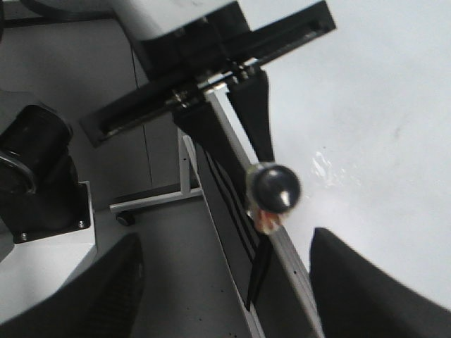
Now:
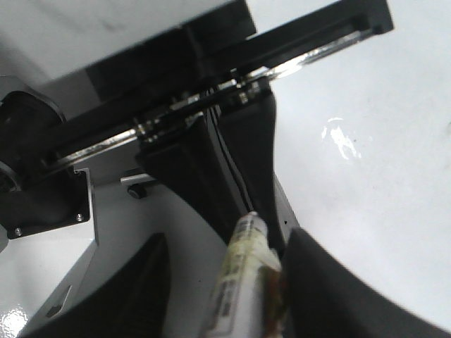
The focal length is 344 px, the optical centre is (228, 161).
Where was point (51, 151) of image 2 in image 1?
moved
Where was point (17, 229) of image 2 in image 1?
[23, 234]
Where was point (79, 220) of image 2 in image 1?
[81, 227]
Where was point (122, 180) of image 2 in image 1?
[111, 207]
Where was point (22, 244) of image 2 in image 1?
[27, 248]
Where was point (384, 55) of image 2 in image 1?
[346, 78]
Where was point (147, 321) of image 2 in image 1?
on the gripper
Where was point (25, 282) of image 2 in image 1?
[28, 284]
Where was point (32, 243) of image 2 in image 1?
[36, 247]
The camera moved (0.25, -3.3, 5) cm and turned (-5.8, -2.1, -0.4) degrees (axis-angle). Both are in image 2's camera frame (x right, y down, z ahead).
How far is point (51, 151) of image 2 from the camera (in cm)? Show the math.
Same point in image 1: it moved, so can't triangulate
Estimated depth ~ 14.0 cm
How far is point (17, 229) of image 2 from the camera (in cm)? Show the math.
Same point in image 1: (23, 234)
Lens distortion: small
Corrected for the turn = (23, 234) rotated by (5.8, 2.1, 0.4) degrees = (42, 196)
Disparity in y = 196 - 229 = -33 px
Pixels from centre = 196 - 161 = 35 px
Depth = (focal length * move down - pixels from centre * move ahead) / disparity = (344 * (-3.3) - 35 * 5) / (-33) = (-1135.2 - 175) / (-33) = -1310.2 / (-33) = 39.7 cm
